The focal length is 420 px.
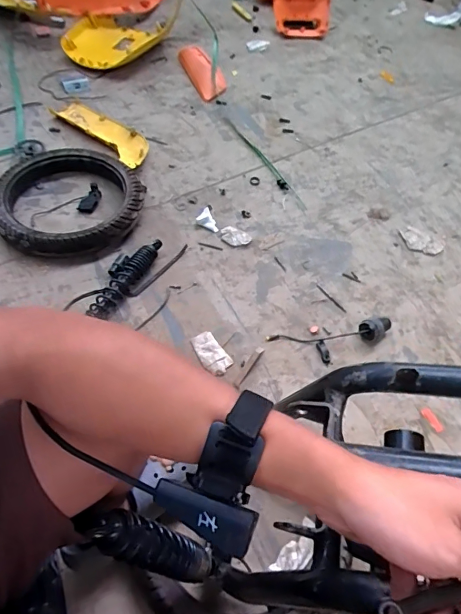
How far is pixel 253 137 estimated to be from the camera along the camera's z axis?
4.169 feet

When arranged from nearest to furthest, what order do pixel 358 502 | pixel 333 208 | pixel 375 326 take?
pixel 358 502 < pixel 375 326 < pixel 333 208

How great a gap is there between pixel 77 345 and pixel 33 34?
142.7 cm

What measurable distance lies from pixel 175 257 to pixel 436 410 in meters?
0.662

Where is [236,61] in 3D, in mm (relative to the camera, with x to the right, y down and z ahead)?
(19, -831, 1431)

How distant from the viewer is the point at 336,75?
1.501 metres

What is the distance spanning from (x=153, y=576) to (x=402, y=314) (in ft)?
2.443

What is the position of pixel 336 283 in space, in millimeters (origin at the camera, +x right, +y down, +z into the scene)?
(258, -57, 1035)

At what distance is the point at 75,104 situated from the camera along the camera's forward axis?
3.940 feet

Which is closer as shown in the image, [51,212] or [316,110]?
[51,212]

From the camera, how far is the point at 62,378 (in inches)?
10.84

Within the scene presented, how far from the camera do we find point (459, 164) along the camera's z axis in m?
1.320

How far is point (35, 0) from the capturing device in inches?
47.36

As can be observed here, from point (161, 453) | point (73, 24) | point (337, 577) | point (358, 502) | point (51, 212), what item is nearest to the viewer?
point (358, 502)

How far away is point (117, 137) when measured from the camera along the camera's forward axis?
3.821 feet

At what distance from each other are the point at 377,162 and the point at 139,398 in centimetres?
123.4

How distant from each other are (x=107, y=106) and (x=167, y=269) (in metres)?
0.585

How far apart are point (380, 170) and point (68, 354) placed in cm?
122.5

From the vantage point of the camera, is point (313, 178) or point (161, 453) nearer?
point (161, 453)

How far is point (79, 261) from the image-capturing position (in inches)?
38.48

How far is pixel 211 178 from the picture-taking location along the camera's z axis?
3.819ft

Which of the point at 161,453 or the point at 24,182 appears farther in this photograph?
the point at 24,182

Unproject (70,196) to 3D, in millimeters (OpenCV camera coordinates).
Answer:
(-399, -275, 1055)
